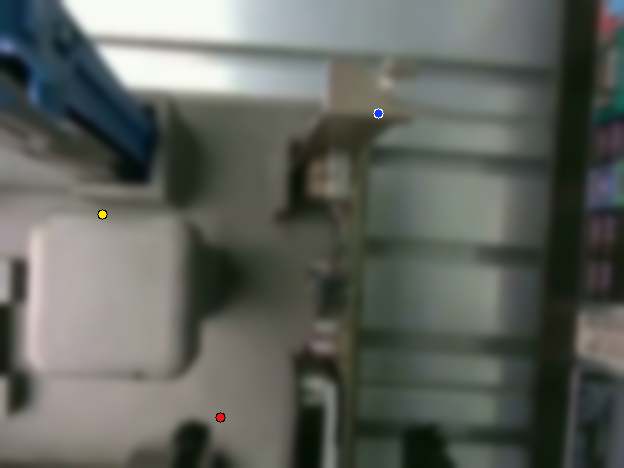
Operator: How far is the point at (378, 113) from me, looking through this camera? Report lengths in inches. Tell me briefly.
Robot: 4.6 inches or so.
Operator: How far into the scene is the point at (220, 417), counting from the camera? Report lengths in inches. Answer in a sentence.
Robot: I'd estimate 9.0 inches.
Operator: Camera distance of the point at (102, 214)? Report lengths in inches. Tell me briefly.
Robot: Close to 3.6 inches.
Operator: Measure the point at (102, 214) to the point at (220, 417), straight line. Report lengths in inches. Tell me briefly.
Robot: About 6.3 inches.
